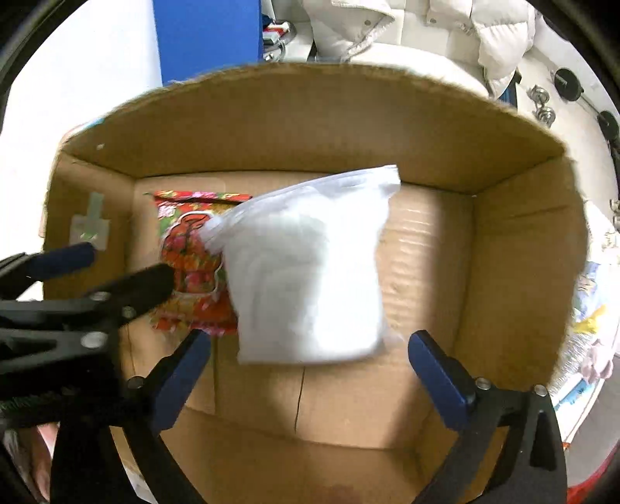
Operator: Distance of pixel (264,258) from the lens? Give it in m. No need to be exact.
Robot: ~0.12 metres
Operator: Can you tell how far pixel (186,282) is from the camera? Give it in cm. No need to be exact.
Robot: ~14 centimetres
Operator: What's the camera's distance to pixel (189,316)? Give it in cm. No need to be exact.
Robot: ~15 centimetres
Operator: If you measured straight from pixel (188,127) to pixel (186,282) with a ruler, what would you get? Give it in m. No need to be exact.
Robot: ~0.10 metres
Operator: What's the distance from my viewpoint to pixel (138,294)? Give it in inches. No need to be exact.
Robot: ~3 inches
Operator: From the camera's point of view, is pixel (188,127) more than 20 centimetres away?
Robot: No
